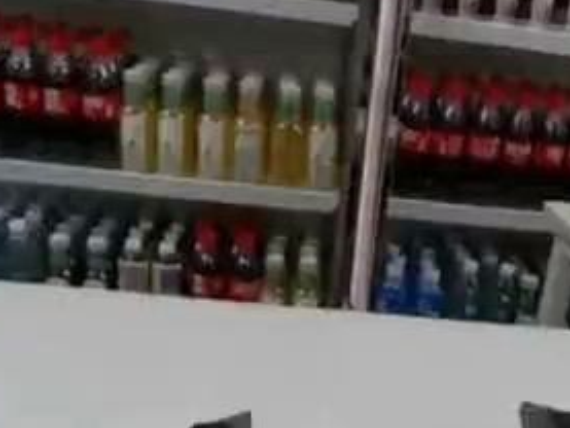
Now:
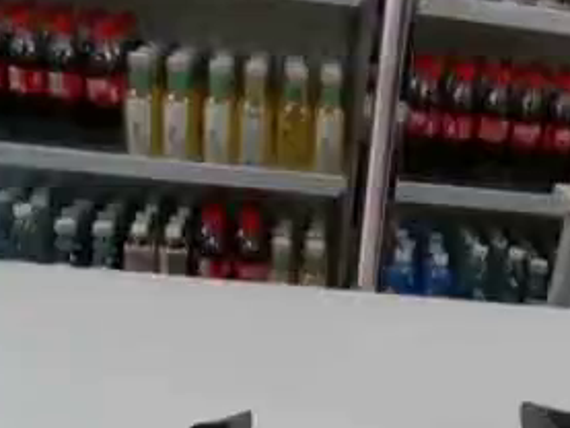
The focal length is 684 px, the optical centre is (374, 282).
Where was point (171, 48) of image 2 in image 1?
[166, 66]
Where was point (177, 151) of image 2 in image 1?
[172, 167]
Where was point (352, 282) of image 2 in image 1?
[345, 298]
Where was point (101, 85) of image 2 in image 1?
[97, 102]
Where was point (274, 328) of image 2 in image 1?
[266, 347]
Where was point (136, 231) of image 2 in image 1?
[130, 247]
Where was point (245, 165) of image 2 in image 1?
[239, 182]
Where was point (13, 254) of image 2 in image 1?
[8, 270]
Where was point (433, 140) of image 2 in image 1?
[425, 157]
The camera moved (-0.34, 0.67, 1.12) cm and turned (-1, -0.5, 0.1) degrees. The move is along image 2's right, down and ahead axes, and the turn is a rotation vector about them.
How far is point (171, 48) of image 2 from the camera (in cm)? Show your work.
Same point in image 1: (166, 66)
Lens distortion: small
With the camera's turn undone = (166, 66) rotated by (1, 0.5, -0.1) degrees = (171, 54)
Disparity in y = 54 - 48 = 6 px, too small to triangulate
Depth by eye ≈ 137.9 cm
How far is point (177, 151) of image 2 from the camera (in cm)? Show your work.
Same point in image 1: (172, 167)
Lens distortion: small
With the camera's turn undone = (172, 167) rotated by (1, 0.5, -0.1) degrees = (178, 155)
Disparity in y = 155 - 151 = 4 px, too small to triangulate
Depth by eye ≈ 133.0 cm
